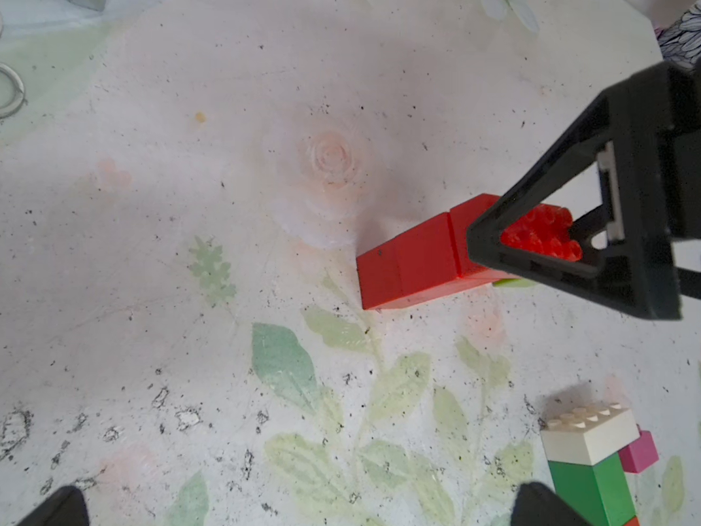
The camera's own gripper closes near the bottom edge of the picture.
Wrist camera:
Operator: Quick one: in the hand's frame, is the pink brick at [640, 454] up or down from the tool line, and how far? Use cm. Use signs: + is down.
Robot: 16.6
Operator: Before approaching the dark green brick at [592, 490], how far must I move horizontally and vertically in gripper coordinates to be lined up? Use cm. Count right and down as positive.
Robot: (18.6, 16.5)
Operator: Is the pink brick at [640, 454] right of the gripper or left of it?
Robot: right
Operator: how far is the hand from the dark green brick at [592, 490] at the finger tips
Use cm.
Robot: 28.1
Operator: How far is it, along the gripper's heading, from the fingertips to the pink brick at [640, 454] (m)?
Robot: 0.158
